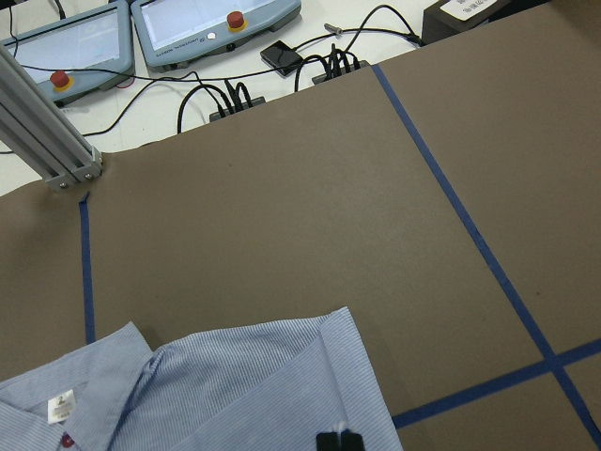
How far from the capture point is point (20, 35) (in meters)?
0.874

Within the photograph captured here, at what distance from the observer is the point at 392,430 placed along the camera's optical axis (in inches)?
13.62

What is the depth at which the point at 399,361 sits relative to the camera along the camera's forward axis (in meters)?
0.379

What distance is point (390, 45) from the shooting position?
0.731m

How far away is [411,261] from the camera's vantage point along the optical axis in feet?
1.389

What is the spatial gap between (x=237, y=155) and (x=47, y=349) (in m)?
0.291

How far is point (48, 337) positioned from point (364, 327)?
32.4 centimetres

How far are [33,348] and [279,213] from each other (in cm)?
28.8

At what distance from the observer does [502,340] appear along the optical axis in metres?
0.374

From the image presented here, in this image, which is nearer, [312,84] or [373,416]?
[373,416]

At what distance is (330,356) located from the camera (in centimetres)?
37.0

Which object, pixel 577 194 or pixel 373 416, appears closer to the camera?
pixel 373 416

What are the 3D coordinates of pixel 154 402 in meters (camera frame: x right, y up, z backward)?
(-0.134, -0.163, -0.395)

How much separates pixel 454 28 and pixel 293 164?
33.8cm

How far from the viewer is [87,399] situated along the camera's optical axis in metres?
0.404

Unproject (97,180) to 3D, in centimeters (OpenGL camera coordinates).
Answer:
(-25.4, 5.4, -53.8)

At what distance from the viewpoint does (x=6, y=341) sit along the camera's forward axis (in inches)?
17.81

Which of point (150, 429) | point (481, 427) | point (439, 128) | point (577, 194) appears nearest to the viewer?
point (481, 427)

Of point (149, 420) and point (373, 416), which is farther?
point (149, 420)

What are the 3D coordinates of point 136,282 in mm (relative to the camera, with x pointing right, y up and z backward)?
(-176, -62, -463)

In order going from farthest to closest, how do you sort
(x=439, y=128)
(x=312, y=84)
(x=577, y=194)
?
(x=312, y=84), (x=439, y=128), (x=577, y=194)

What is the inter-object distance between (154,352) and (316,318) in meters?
0.161

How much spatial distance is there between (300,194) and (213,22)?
1.572 ft
